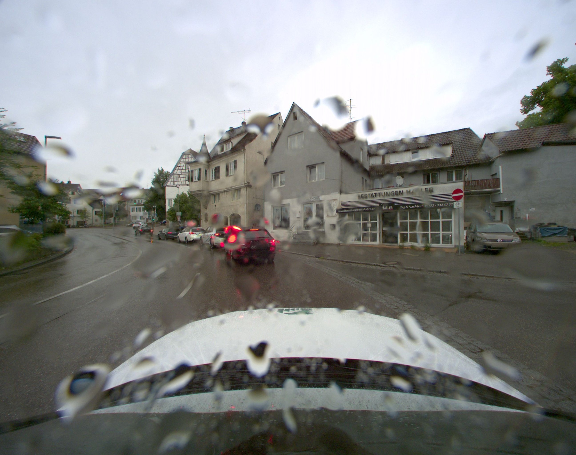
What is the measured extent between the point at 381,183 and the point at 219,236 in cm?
1789

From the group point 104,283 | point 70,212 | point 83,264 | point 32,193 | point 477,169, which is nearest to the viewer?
point 104,283

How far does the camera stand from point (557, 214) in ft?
53.9

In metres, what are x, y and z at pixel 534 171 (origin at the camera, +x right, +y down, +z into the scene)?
(19.16, -4.29, 17.04)

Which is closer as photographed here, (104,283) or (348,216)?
(104,283)

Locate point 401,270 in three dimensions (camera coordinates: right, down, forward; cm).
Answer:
(380, 151, 750)

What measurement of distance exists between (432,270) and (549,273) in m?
3.61

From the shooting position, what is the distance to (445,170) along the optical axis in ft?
67.8

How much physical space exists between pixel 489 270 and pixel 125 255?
1713 cm

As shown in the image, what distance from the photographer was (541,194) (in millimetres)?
16818

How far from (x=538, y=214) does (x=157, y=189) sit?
82.0m

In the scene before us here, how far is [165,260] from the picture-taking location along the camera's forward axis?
1021 cm

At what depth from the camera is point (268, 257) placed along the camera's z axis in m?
8.45

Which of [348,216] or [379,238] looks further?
[348,216]

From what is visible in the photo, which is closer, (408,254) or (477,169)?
(408,254)

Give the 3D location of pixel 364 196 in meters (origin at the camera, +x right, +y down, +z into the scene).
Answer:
(4.93, -2.01, 14.72)

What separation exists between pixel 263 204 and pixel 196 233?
21.3 ft

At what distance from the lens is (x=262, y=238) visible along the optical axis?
8350 millimetres

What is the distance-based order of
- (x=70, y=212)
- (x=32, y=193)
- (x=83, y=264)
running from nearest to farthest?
(x=83, y=264), (x=32, y=193), (x=70, y=212)

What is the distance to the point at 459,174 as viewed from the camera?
20.6m

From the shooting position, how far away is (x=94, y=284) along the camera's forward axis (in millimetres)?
6228

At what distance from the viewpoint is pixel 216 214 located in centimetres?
2602

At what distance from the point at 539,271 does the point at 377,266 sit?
5.10 m
